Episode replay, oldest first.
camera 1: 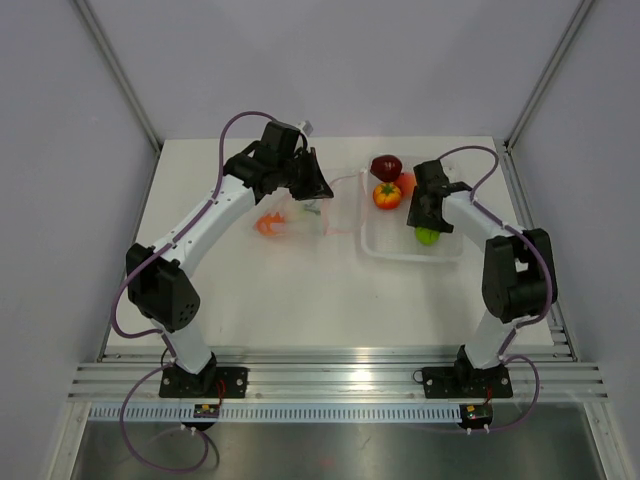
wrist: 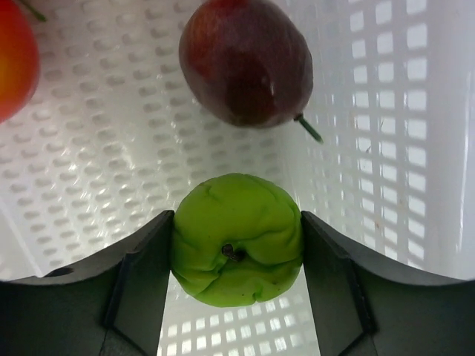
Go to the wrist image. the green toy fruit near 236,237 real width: 5.6 centimeters
